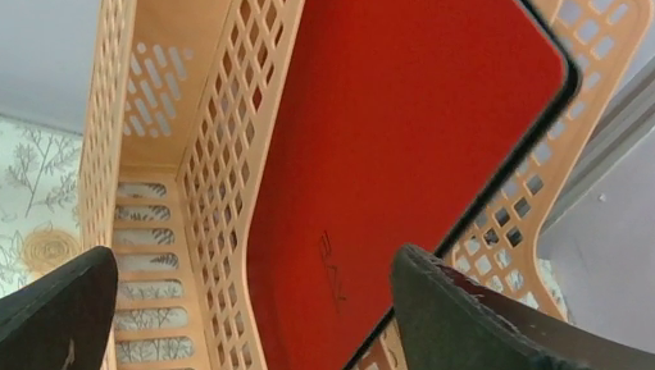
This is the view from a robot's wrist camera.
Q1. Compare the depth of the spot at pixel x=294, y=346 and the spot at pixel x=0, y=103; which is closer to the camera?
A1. The spot at pixel x=294, y=346

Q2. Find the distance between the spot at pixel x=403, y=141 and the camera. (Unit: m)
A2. 0.226m

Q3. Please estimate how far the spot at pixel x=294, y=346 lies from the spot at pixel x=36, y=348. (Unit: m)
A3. 0.234m

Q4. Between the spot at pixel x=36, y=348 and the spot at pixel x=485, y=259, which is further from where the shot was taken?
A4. The spot at pixel x=485, y=259

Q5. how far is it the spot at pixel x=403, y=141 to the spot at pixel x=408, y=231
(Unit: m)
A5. 0.036m

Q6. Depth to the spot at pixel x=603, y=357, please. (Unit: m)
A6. 0.076m

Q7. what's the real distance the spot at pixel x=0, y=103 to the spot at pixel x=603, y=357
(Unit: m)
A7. 0.543m

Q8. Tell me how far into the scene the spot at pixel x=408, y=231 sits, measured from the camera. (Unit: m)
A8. 0.223m

